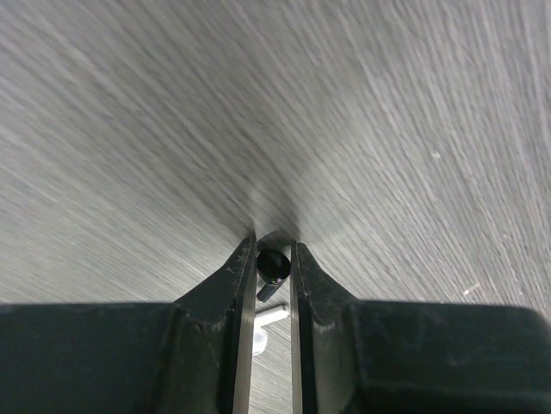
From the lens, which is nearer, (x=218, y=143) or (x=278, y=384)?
(x=218, y=143)

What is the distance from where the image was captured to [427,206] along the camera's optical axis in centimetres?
14.7

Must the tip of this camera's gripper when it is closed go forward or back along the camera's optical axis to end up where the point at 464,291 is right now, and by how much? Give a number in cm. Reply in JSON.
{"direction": "forward", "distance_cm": 3.9}

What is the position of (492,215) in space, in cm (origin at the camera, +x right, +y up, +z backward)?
(10.0, -0.3, -15.4)

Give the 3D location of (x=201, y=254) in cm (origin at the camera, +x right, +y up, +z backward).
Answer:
(-3.3, -2.1, -15.0)

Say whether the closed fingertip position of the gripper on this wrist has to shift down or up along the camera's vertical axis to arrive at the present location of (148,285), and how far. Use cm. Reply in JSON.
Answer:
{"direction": "down", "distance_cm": 1.9}

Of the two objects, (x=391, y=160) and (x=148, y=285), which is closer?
(x=391, y=160)

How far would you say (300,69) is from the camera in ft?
0.349

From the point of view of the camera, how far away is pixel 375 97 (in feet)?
0.375

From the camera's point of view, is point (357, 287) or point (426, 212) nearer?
point (426, 212)

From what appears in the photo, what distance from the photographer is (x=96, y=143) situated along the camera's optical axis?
0.373 feet

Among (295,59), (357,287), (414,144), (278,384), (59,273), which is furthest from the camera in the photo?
(278,384)

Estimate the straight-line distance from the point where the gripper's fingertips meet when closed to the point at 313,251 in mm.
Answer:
21

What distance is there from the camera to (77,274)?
0.489ft

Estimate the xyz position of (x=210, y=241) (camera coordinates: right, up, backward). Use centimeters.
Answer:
(-2.8, -1.4, -14.6)

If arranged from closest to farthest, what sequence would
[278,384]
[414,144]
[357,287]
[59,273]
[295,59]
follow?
[295,59] < [414,144] < [59,273] < [357,287] < [278,384]

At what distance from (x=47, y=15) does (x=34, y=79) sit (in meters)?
0.020

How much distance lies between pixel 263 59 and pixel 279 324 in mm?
139

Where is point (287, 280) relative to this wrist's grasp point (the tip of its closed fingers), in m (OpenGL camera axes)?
(0.008, -0.018, -0.017)

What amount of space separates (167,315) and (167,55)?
0.088 meters

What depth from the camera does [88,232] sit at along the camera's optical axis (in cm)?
13.6

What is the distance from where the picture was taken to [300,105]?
0.113 m

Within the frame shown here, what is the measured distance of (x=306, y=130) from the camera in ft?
0.391

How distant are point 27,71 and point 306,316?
105 millimetres

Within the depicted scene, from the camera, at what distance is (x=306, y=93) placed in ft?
0.365

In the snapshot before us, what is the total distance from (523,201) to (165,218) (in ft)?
0.518

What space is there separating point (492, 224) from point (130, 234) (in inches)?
6.44
